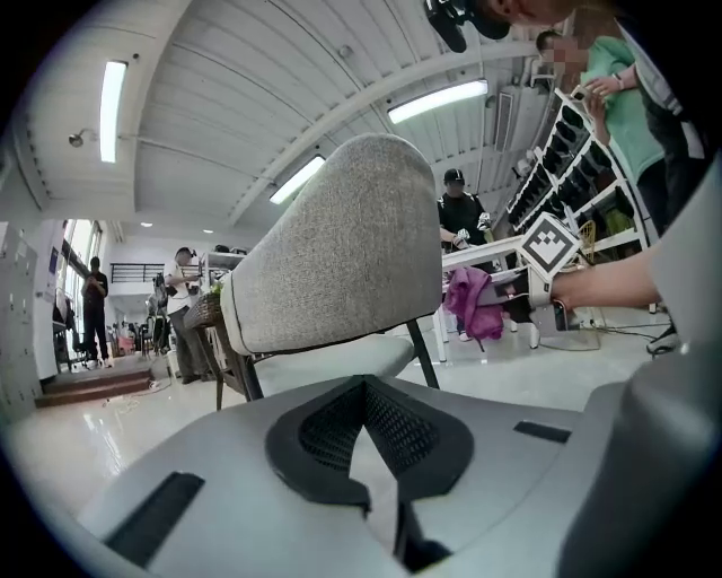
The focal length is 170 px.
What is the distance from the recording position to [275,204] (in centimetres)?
315.4

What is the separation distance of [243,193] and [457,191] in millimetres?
3395

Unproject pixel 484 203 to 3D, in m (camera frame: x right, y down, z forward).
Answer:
(4.133, -2.895, 4.668)

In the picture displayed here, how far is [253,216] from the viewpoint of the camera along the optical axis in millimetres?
3262

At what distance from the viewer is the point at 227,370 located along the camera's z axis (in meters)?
0.67

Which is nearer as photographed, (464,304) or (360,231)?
(360,231)

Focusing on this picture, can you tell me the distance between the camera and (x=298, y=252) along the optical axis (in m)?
0.17

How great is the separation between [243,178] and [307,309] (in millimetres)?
3337

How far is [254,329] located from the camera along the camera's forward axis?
0.578 feet

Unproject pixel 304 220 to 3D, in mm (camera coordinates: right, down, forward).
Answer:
(-62, -74, 170)

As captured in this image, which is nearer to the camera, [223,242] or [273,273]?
[273,273]

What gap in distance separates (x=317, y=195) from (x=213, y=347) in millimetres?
3310

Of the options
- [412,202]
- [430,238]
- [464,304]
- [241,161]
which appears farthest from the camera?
[241,161]

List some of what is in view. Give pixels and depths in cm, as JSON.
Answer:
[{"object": "cloth", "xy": [472, 299], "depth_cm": 26.6}]

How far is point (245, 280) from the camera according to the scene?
0.18 m

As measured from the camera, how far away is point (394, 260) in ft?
0.65

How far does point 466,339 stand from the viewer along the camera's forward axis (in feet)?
5.13

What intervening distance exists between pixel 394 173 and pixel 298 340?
23.4 centimetres
